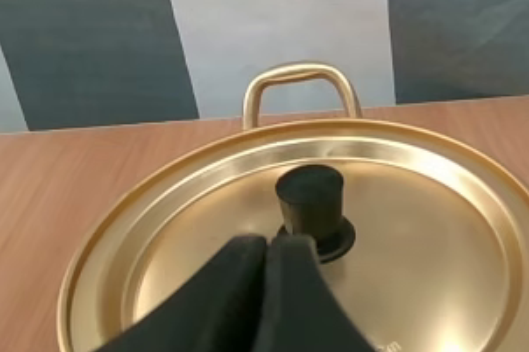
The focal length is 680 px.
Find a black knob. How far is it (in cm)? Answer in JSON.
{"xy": [312, 204], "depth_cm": 22.9}
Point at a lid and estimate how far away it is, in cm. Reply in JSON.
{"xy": [456, 253], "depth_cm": 24.3}
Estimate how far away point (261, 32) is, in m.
0.48
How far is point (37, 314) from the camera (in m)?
0.32
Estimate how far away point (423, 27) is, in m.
0.46
